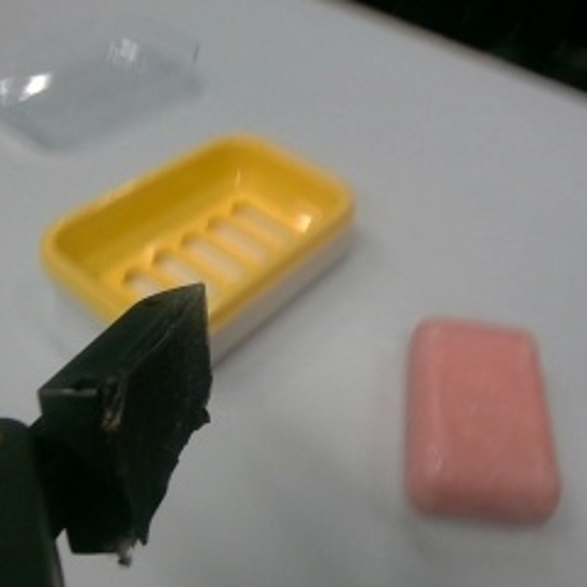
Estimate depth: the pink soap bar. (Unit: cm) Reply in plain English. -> From the lens, the pink soap bar is about 18.0 centimetres away.
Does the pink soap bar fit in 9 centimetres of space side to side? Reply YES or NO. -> YES
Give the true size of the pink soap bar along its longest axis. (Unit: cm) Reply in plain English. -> Measured end to end, the pink soap bar is approximately 7.4 centimetres.
